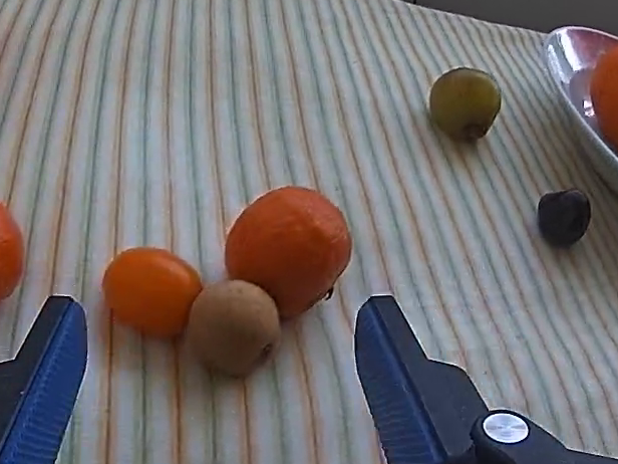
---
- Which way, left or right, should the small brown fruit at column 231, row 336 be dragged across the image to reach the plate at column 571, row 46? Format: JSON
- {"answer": "right"}
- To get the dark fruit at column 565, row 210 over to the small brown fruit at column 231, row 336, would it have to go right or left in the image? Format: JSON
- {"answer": "left"}
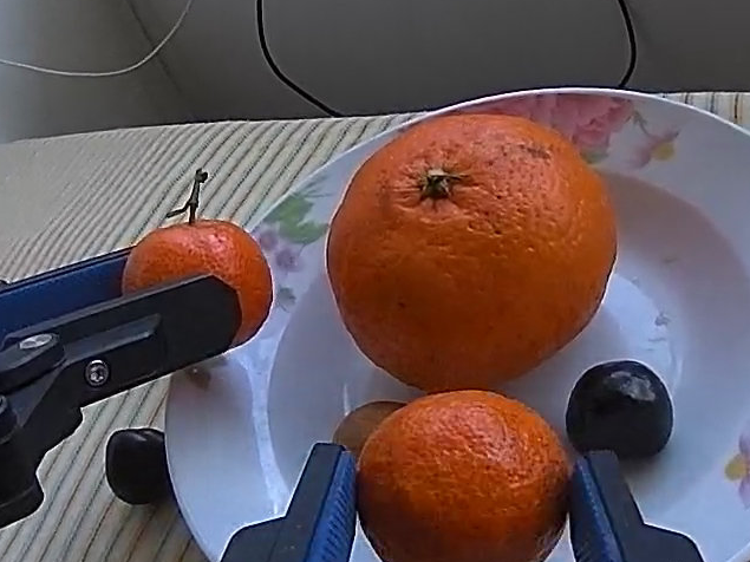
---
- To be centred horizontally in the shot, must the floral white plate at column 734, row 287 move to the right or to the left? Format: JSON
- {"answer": "left"}
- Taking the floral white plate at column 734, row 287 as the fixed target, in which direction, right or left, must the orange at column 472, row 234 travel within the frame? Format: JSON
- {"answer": "right"}
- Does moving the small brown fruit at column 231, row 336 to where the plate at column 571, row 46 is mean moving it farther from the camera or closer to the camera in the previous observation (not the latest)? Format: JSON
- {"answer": "farther"}
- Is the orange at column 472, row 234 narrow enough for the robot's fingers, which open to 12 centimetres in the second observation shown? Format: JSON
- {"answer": true}
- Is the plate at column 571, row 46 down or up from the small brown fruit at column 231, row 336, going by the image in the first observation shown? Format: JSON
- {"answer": "up"}
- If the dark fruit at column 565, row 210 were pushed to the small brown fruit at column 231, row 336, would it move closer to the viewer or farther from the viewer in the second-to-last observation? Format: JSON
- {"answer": "closer"}
